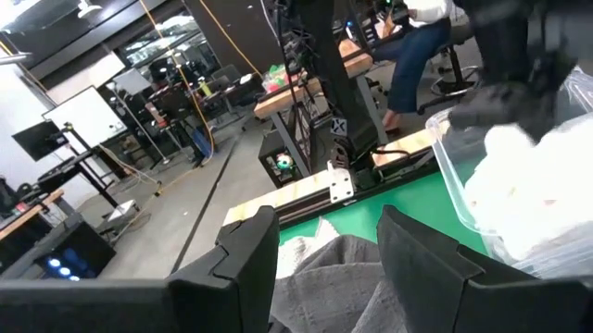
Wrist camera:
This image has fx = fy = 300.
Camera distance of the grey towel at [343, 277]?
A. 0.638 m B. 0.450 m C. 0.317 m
C
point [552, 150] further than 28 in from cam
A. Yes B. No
B
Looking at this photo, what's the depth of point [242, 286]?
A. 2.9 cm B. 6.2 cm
B
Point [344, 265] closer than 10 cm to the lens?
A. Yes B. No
B
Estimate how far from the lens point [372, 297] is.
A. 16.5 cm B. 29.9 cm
B
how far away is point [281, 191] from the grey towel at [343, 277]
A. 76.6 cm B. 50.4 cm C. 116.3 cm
B
